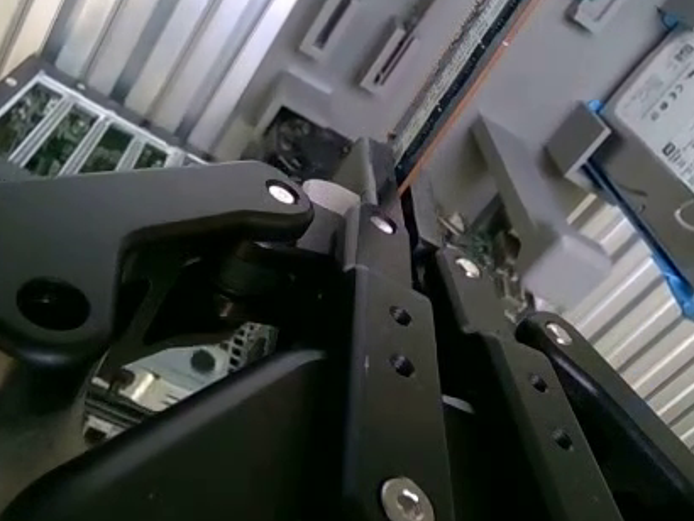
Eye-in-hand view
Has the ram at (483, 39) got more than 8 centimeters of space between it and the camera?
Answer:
Yes.
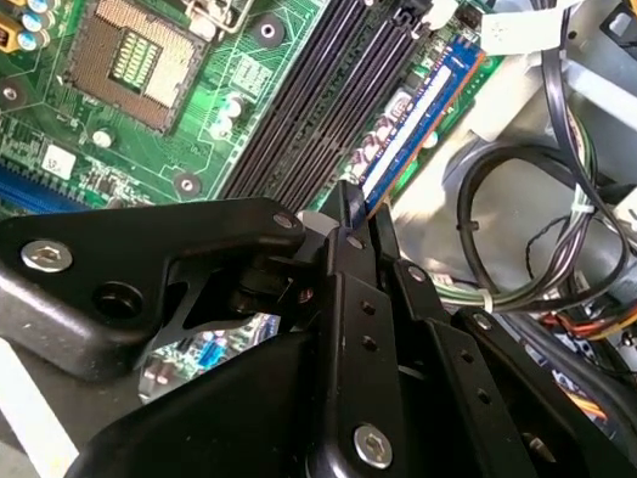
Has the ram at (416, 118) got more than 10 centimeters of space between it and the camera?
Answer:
Yes.
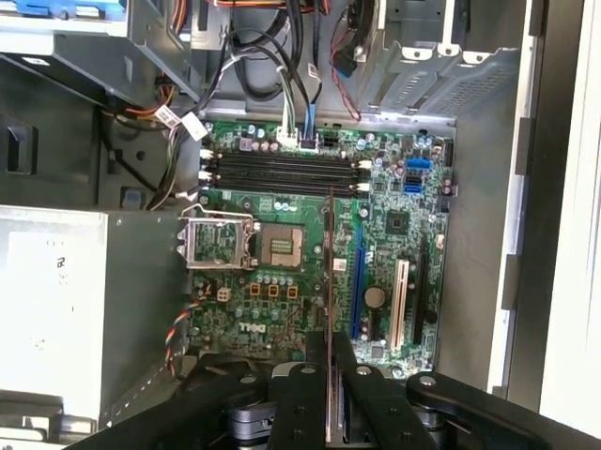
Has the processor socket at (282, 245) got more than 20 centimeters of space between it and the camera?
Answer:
Yes.
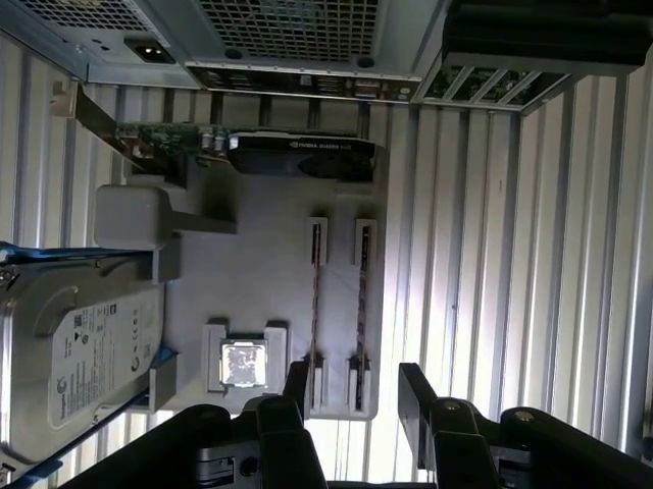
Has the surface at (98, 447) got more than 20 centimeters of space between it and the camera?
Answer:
Yes.
